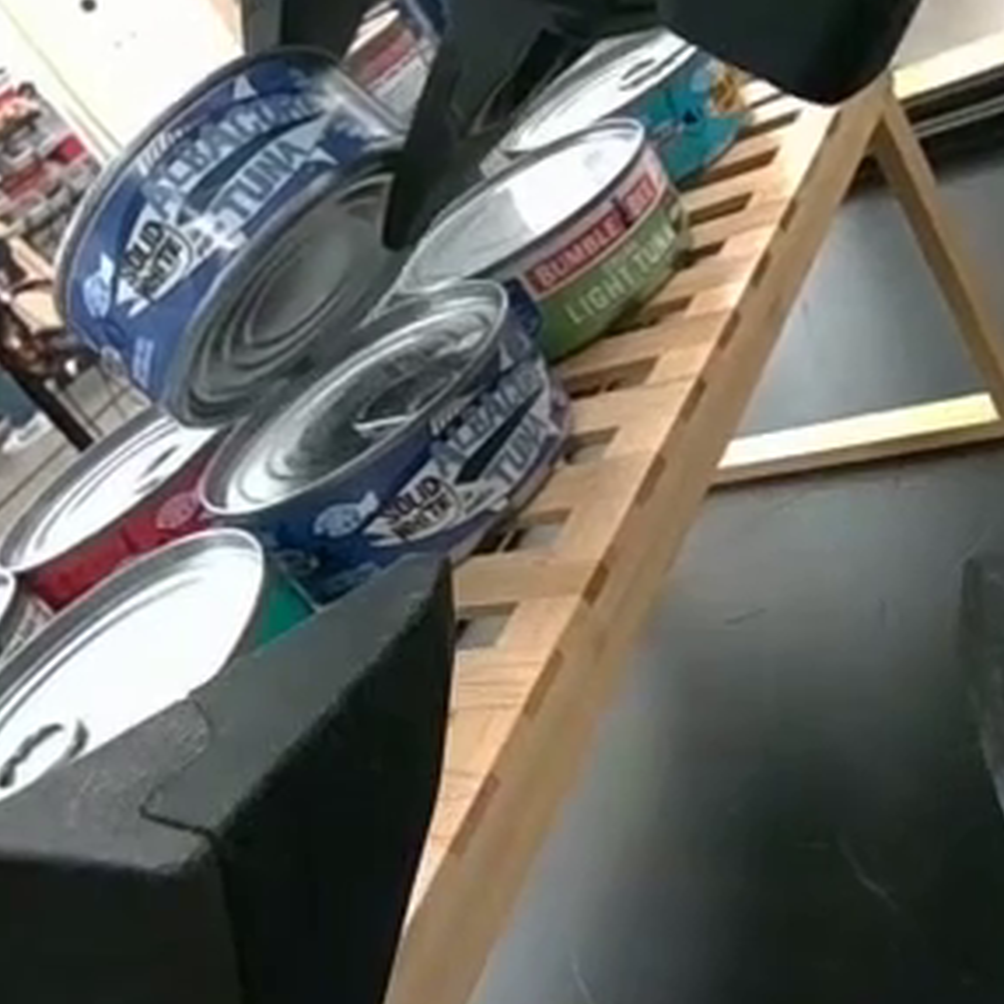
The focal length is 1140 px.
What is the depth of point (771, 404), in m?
0.570
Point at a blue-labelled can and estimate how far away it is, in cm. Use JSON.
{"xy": [648, 78], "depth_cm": 36.2}
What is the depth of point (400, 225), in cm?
24.6
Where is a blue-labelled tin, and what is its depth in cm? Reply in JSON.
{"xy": [229, 264], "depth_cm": 21.4}
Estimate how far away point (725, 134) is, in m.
0.365
